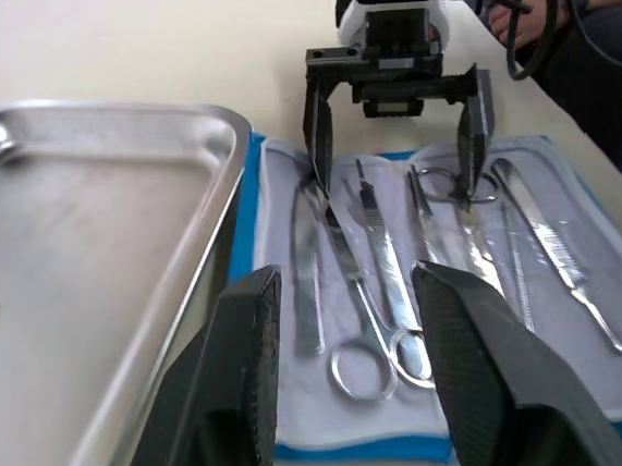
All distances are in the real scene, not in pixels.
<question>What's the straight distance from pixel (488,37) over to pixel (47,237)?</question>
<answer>0.364 m</answer>
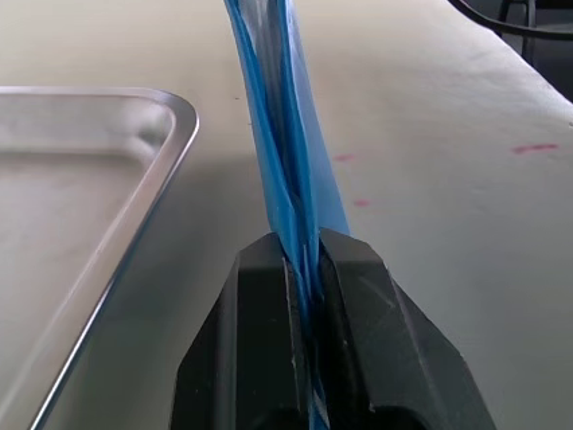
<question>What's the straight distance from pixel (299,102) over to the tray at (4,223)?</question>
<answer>0.181 m</answer>
